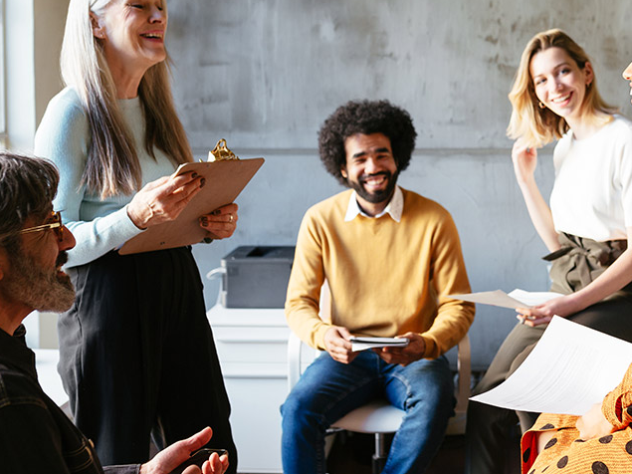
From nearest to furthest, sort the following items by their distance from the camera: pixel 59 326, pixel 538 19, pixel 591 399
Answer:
pixel 591 399
pixel 59 326
pixel 538 19

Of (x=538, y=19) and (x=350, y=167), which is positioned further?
(x=538, y=19)

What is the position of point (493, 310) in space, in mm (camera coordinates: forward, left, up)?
(3954, -792, -327)

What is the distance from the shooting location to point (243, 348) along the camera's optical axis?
338 centimetres

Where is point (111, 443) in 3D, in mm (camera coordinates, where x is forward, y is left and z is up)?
(2109, 474, -481)

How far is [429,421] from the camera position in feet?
9.22

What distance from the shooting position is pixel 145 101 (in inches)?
92.7

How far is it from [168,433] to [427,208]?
4.28 ft

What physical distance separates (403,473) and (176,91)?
208 cm

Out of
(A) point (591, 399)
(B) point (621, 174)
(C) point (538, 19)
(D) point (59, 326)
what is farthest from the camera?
(C) point (538, 19)

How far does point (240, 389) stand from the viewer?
3359 millimetres

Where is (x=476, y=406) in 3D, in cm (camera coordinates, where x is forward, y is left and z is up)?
(283, -51, -54)

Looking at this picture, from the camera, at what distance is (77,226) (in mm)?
2068

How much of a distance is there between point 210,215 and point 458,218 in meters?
1.89

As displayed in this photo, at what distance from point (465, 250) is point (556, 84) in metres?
1.18

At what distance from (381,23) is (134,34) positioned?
1874 mm

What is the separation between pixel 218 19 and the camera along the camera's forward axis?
3.98 m

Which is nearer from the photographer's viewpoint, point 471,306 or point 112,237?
point 112,237

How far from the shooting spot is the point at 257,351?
3370 millimetres

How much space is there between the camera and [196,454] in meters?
1.68

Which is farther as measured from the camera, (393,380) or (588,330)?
(393,380)

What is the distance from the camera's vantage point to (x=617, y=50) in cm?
376

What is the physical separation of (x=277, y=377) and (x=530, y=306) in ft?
3.37
